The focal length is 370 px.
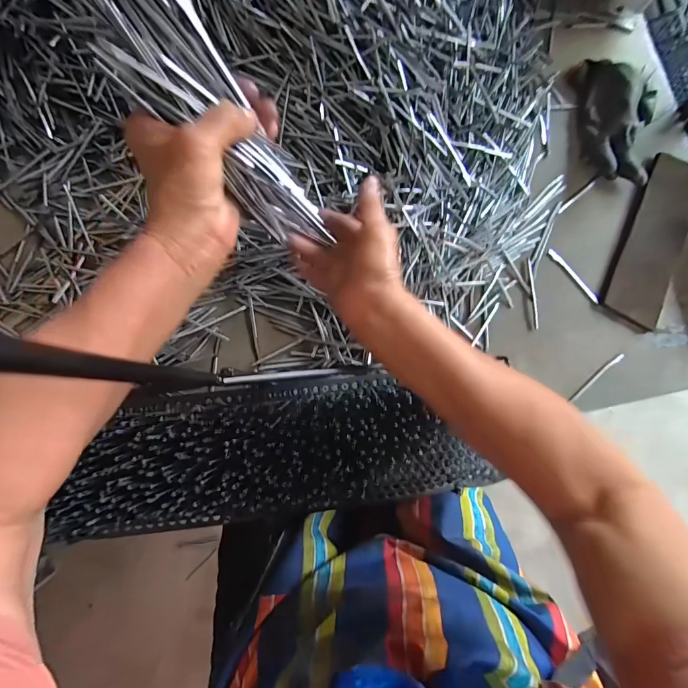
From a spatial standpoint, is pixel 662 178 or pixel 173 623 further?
pixel 173 623

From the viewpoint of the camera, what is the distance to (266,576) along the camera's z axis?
0.455 metres

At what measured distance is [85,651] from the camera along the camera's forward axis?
0.863 meters

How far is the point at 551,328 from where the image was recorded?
20.39 inches

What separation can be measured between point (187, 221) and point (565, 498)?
0.319 meters

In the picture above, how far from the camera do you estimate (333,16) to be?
17.90 inches

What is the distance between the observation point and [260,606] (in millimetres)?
424

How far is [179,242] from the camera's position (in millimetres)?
247

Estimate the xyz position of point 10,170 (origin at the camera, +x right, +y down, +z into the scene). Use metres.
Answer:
(-0.463, -0.241, 0.516)

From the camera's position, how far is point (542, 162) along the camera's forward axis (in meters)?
0.552

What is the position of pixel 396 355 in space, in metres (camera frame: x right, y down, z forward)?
(0.044, 0.010, 0.310)

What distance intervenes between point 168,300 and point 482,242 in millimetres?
427

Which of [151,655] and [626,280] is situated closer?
[626,280]

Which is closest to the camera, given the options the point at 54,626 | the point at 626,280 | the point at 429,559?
the point at 429,559

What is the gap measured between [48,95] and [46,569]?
988 millimetres

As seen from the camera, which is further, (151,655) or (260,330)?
(151,655)

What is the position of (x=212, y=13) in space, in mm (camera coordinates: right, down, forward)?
(-169, -425, 479)

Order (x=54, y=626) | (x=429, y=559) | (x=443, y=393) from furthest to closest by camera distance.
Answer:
(x=54, y=626) → (x=429, y=559) → (x=443, y=393)

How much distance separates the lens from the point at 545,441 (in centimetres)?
26.3

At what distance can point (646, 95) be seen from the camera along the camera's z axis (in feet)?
1.775

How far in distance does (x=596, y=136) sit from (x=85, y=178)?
73.0cm

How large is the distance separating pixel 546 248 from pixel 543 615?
0.461m

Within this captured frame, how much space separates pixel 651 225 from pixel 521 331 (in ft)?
0.774
